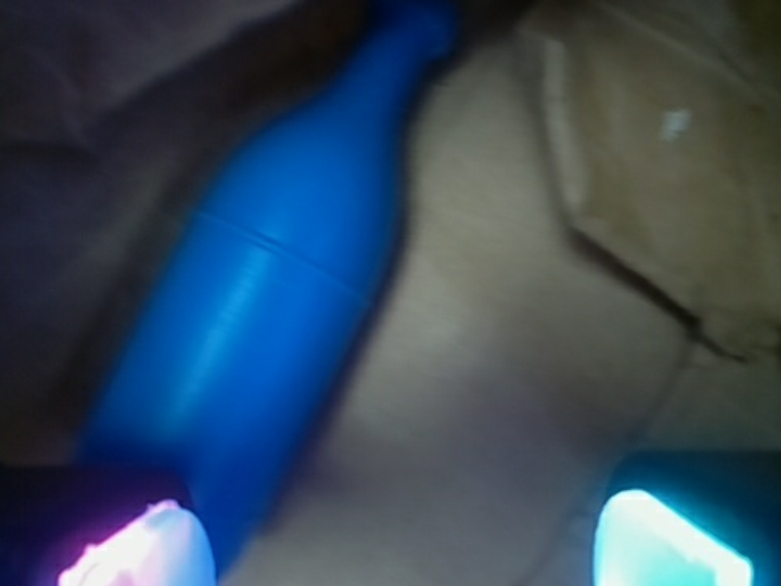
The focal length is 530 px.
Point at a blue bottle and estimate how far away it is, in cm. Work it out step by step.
Pixel: (264, 293)
Edge pixels: (196, 210), (372, 304)
Apparent span = sqrt((372 - 196)^2 + (304 - 210)^2) = 200 px
Physical span ≈ 3.3 cm
Depth = focal length * physical span / apparent span = 530 * 3.3 / 200 = 8.7 cm
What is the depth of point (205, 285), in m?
0.083
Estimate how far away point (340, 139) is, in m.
0.086
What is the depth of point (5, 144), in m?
0.070
